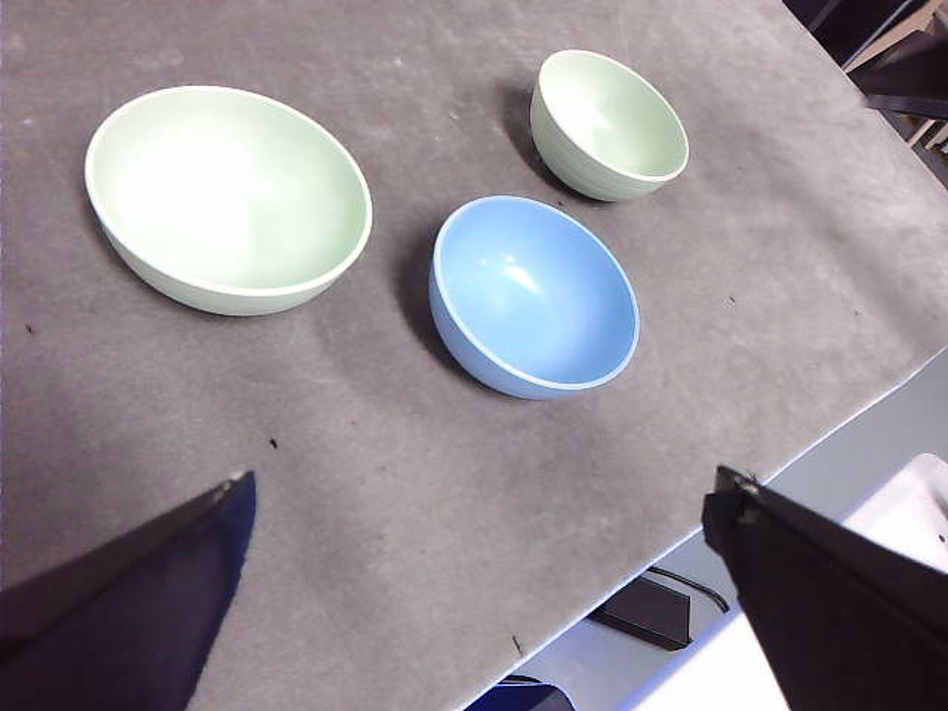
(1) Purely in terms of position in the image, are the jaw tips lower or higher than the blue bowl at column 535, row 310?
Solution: lower
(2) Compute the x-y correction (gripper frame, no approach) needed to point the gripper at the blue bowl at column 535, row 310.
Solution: 0.034 meters to the right; 0.057 meters down
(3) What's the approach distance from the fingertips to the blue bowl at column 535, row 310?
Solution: 0.319 meters
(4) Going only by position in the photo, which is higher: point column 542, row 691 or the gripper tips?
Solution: the gripper tips
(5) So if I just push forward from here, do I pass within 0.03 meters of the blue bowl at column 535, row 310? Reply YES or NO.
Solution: NO
